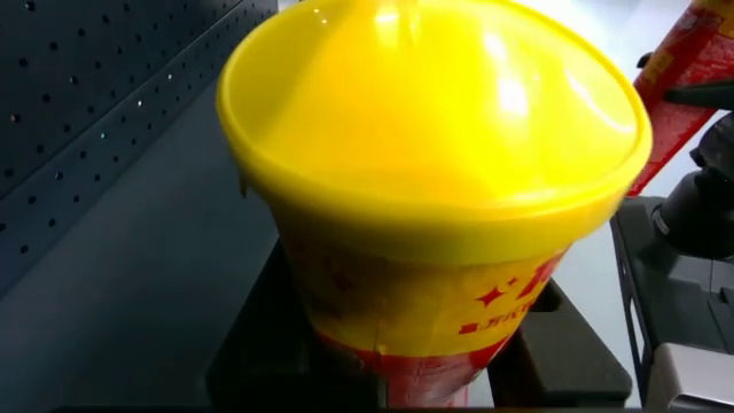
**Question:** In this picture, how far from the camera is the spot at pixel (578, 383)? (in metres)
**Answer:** 0.06 m.

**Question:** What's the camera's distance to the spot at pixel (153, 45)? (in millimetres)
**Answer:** 365 mm.

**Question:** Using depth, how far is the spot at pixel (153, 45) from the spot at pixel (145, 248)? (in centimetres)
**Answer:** 21 cm.

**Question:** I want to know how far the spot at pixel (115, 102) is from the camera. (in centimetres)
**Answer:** 33 cm.

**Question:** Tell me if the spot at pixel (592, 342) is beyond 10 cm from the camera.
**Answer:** No.

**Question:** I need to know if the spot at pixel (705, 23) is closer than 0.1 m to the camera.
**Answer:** No.

